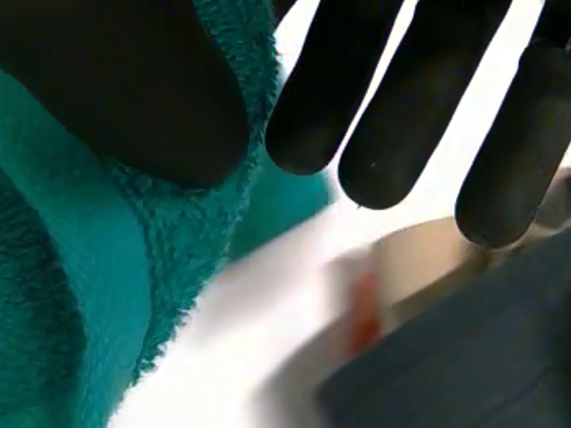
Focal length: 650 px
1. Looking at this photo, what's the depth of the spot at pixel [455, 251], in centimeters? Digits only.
21.5
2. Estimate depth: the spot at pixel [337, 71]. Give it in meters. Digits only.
0.127
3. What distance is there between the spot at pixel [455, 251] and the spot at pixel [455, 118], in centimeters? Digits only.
17.4
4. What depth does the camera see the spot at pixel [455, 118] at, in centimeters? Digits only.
37.1
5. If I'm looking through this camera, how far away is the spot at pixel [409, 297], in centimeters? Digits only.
21.0
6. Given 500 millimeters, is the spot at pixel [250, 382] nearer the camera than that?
Yes.
